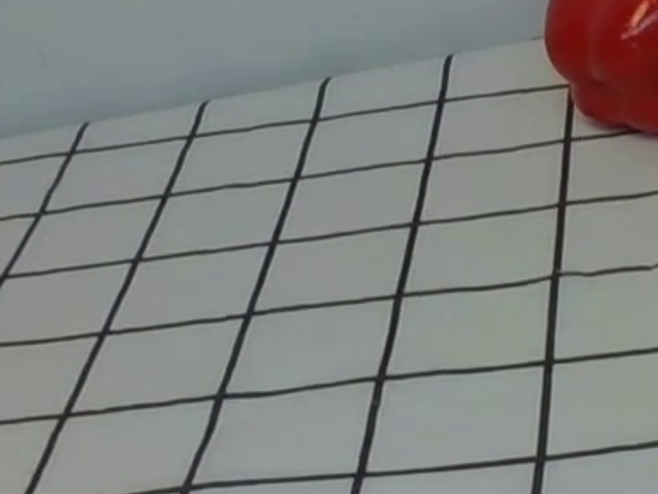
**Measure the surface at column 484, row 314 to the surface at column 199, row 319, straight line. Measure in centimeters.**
8.9 cm

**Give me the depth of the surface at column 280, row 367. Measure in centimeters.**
43.6 cm

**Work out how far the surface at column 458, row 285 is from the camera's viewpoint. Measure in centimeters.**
44.5 cm

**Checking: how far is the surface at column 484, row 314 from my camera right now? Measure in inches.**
17.0 in

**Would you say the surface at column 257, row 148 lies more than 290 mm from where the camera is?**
Yes

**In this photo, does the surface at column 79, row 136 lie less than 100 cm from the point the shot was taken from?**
Yes

